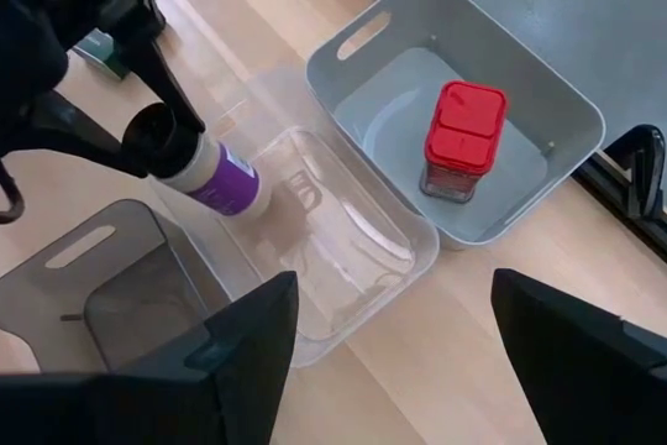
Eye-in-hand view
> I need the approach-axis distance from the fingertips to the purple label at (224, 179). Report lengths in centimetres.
18.2
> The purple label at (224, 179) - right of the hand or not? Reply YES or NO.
NO.
